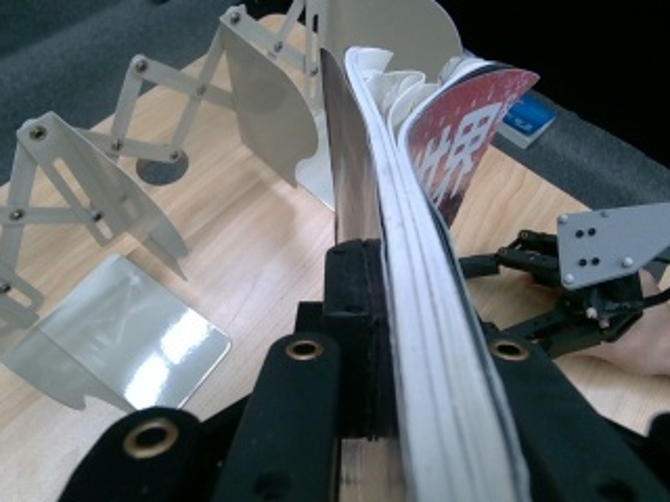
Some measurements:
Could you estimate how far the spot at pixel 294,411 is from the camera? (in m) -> Somewhere near 0.060 m.
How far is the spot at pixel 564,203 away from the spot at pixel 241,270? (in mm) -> 325 mm or so.
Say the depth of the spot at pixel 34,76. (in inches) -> It's about 51.4 in away.
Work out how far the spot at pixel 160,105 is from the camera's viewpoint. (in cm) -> Roughly 47.1 cm.
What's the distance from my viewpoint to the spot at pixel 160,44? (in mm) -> Around 1415 mm.
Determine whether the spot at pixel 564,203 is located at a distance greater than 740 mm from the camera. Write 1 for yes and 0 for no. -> 0
